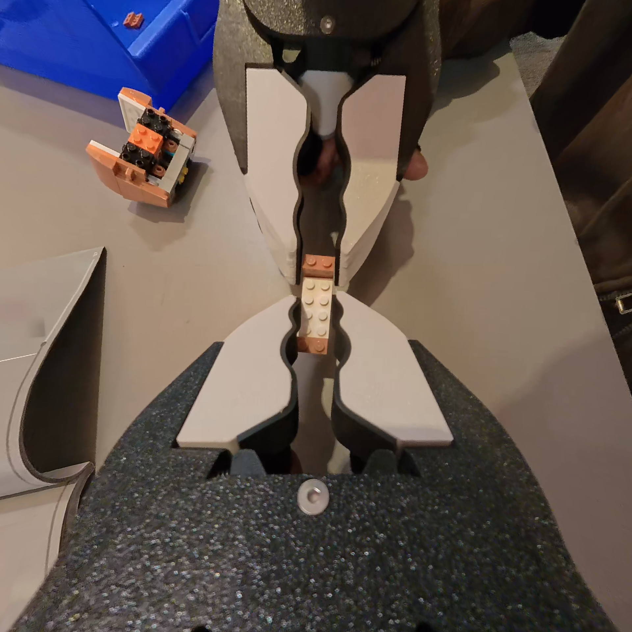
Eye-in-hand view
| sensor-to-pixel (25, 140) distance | 252 mm |
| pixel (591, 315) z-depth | 166 mm |
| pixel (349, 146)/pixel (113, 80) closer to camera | Pixel (349, 146) |
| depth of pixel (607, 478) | 142 mm |
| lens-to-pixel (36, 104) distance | 266 mm |
